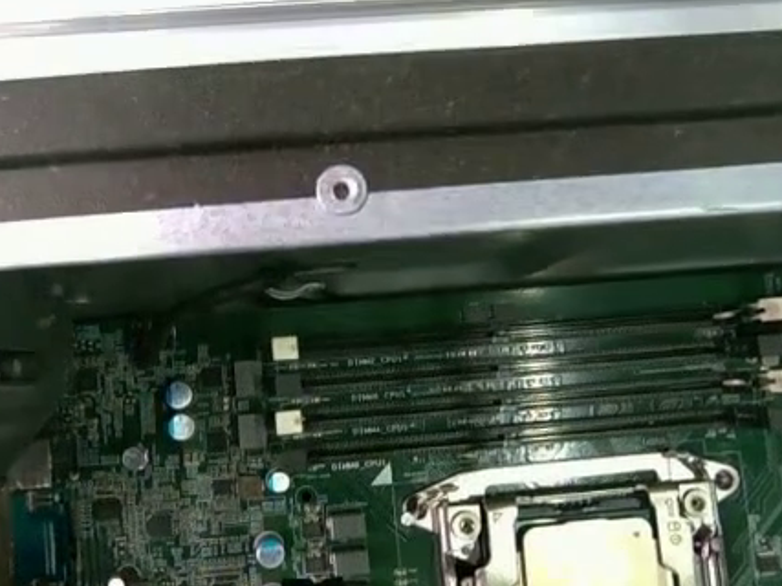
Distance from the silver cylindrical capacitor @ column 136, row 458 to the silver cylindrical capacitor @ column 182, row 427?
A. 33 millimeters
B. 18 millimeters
B
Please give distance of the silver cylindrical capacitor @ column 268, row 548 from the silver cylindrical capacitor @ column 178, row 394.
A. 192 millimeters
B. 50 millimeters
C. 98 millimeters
B
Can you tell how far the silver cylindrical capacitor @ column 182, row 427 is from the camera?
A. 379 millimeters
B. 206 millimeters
B
